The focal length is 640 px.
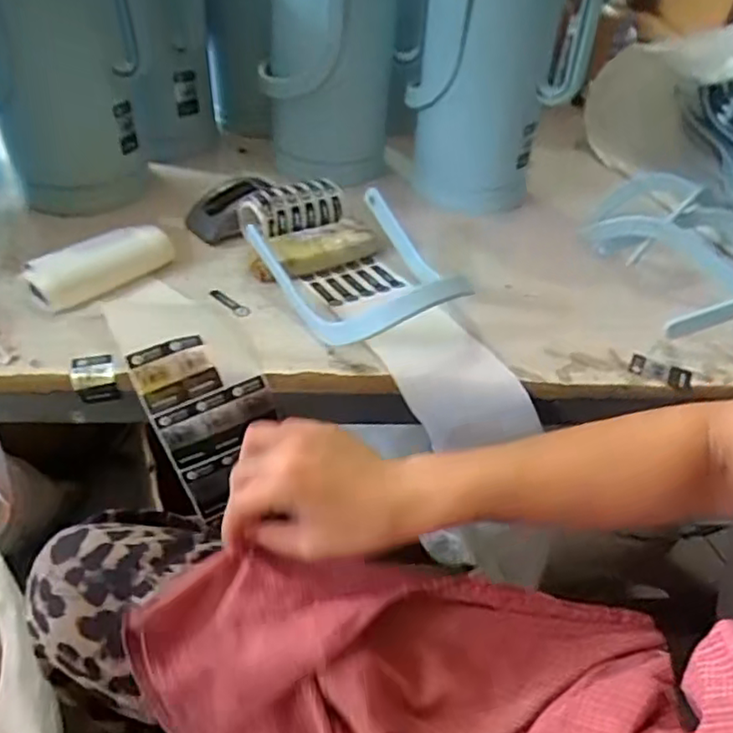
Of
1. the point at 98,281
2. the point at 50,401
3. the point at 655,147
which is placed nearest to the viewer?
the point at 50,401

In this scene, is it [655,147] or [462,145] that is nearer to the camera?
[462,145]

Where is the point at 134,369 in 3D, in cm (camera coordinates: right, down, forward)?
(-19.2, 0.2, 52.7)

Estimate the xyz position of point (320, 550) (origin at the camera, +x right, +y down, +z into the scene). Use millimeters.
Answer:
(-29, 119, 412)

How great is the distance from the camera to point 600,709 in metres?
0.373

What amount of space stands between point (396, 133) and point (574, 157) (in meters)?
0.357

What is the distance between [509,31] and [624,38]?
509mm

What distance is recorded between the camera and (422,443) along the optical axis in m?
0.590

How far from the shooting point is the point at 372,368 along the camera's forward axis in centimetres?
56.7

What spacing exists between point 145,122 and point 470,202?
0.427 metres

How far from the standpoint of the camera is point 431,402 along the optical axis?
57.3cm

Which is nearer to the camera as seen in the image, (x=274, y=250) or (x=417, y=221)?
(x=274, y=250)

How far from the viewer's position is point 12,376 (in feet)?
1.723

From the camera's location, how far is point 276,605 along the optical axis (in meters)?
0.419

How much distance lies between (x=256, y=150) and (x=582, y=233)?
468mm

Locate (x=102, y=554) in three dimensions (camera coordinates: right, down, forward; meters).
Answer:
(-0.180, 0.128, 0.435)

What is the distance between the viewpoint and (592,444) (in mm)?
435

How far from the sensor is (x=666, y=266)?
0.744m

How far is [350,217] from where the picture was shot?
714 mm

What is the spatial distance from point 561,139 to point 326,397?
0.682 m

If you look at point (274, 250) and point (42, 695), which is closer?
point (42, 695)

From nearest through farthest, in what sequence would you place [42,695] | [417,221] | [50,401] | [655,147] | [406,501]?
1. [406,501]
2. [42,695]
3. [50,401]
4. [417,221]
5. [655,147]

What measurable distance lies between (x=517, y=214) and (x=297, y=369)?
408mm
